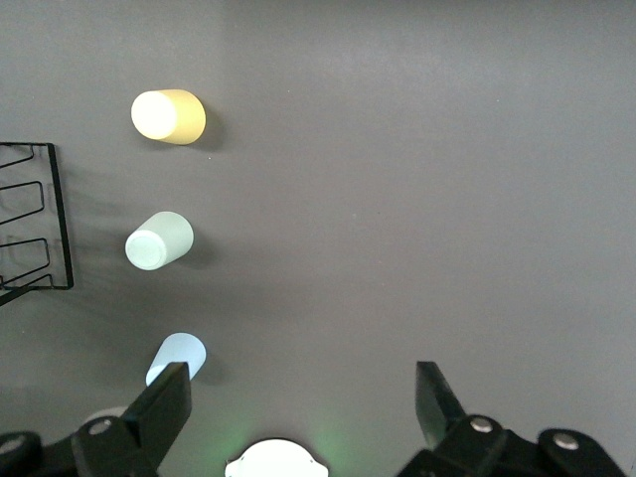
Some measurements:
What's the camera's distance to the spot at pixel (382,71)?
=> 53.2 cm.
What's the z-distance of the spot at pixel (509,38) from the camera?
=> Around 52.1 cm.
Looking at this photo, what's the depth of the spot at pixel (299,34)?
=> 51.9 cm, roughly.
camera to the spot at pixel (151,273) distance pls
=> 61.3 cm.
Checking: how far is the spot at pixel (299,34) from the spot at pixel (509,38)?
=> Estimated: 28.7 cm.
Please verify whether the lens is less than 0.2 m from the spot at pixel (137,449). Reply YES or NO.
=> YES
